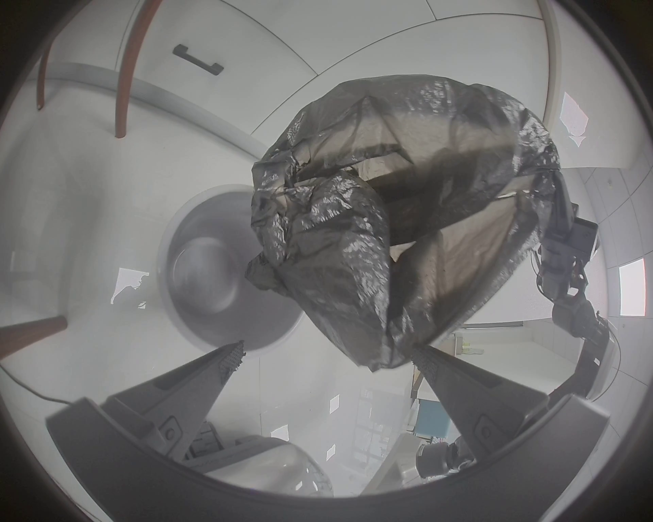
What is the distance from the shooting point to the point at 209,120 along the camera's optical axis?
0.326 m

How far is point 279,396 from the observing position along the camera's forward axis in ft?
1.530

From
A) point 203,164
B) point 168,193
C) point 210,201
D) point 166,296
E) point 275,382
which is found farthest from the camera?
point 275,382

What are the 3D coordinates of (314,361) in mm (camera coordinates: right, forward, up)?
(-44, 606, -371)

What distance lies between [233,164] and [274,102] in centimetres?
22.7

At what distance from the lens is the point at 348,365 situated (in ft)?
2.562

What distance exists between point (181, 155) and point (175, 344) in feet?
1.433

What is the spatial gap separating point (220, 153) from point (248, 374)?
61.2 centimetres

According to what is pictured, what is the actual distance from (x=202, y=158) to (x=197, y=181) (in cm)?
7.1

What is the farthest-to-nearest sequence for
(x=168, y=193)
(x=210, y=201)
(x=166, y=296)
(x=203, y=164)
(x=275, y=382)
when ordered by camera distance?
(x=275, y=382) → (x=203, y=164) → (x=168, y=193) → (x=210, y=201) → (x=166, y=296)

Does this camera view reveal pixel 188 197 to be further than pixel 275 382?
No

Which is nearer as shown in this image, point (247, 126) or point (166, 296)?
point (166, 296)

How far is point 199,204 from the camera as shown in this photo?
16.5 centimetres

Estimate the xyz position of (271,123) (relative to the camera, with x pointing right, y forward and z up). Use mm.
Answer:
(-123, 326, 313)

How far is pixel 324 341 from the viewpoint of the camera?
661mm

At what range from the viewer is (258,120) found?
31.4cm

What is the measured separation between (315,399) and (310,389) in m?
0.067

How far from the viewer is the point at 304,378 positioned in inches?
21.95

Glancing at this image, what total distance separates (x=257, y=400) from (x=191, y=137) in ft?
2.440

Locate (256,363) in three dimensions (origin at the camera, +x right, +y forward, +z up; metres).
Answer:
(-0.193, 0.427, -0.281)

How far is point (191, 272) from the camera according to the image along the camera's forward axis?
0.332 meters

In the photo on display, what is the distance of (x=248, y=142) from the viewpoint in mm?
423

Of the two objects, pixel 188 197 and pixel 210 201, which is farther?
pixel 188 197
